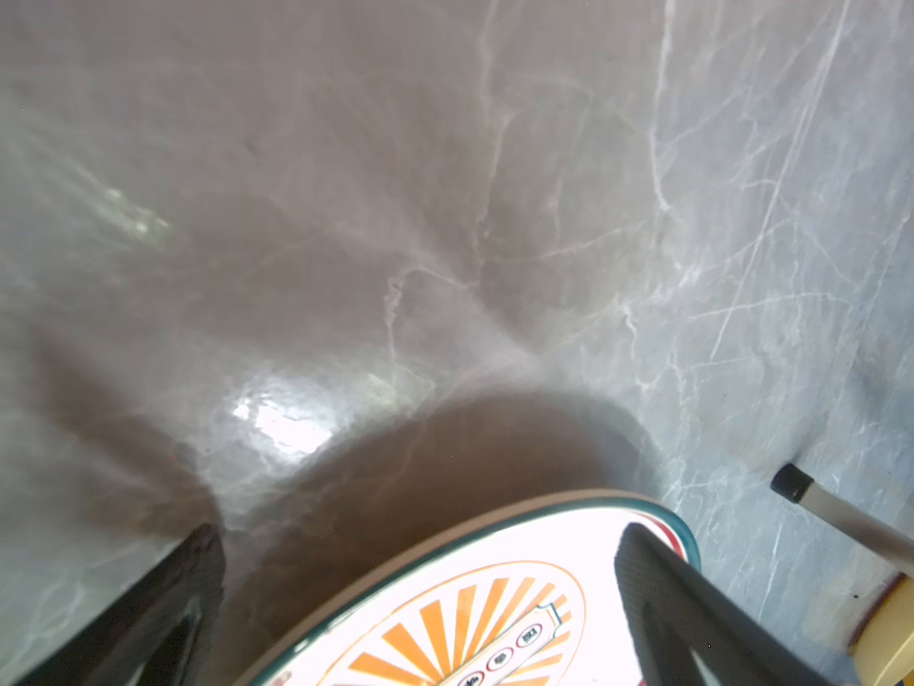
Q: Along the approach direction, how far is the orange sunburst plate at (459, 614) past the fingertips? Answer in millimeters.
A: 17 mm
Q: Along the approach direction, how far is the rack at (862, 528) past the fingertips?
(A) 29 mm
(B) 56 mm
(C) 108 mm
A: B
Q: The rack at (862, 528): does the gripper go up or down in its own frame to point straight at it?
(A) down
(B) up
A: A
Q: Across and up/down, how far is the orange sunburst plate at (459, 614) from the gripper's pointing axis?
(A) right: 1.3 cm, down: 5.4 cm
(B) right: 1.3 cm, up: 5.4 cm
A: A
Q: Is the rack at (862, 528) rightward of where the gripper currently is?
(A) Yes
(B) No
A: A
